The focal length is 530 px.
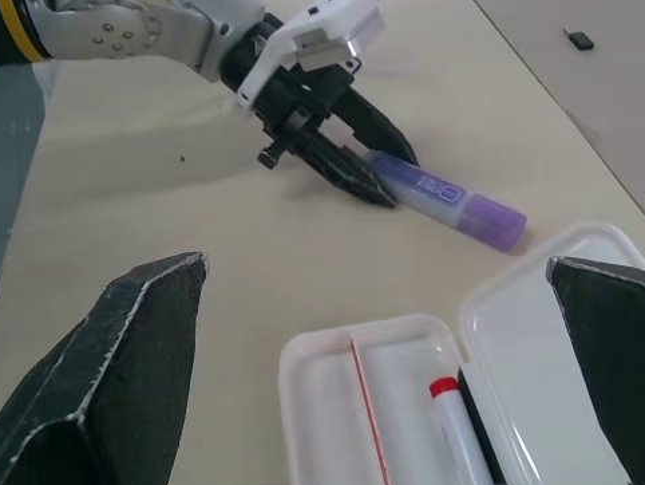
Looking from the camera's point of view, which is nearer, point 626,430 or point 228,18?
point 626,430

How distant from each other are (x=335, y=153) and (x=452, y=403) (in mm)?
159

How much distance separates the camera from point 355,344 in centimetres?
26.5

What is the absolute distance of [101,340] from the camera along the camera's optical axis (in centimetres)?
6.7

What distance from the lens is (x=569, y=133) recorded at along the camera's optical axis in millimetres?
367

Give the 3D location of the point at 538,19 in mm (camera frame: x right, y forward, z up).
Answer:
(200, 468, 206)

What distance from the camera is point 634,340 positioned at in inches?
3.00

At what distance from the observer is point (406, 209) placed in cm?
32.8

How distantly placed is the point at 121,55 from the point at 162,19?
0.109 ft

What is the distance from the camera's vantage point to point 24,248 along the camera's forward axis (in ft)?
1.05

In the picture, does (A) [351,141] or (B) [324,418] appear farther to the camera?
(A) [351,141]

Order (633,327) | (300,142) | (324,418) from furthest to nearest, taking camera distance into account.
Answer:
1. (300,142)
2. (324,418)
3. (633,327)

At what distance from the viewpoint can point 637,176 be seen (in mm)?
338

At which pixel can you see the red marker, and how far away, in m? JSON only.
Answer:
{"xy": [459, 425], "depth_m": 0.235}

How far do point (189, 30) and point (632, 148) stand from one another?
30.3 centimetres

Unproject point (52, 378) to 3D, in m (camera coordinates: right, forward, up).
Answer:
(-0.031, 0.063, -0.016)

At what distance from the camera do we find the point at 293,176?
351mm

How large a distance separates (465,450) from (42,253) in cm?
25.7
